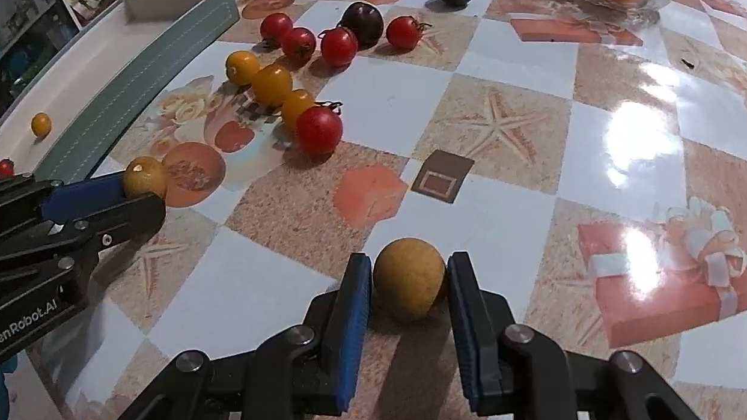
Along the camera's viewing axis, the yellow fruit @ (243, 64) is 195 mm out.
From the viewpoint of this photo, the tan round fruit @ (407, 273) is 103 mm away.
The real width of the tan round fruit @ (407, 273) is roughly 21 mm.
